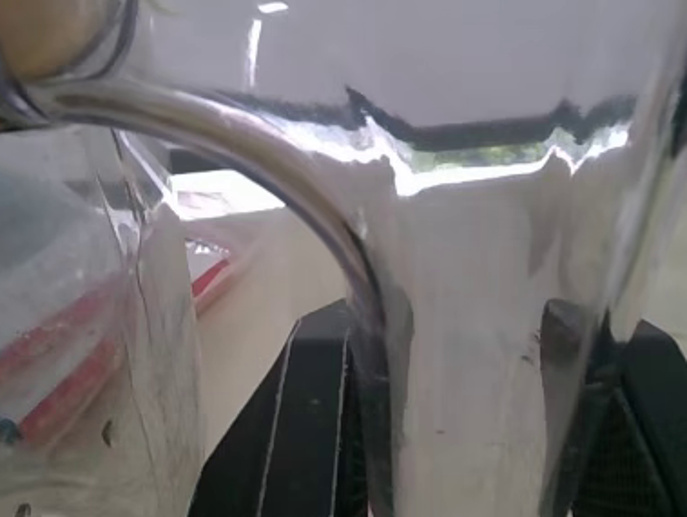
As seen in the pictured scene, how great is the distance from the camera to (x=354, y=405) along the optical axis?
0.072 m

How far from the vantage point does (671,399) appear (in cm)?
6.9

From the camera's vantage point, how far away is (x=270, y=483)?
0.203ft

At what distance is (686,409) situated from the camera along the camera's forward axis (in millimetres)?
68

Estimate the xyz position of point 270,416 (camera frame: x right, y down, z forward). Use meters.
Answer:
(-0.007, 0.015, 0.067)

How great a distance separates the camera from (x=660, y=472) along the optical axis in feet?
0.204

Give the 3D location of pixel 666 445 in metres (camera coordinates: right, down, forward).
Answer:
(0.029, 0.017, 0.064)

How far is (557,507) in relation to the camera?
0.253ft

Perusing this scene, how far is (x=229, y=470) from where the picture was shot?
6.3 centimetres

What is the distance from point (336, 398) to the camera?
0.069 metres

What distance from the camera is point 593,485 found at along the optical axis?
0.241 feet
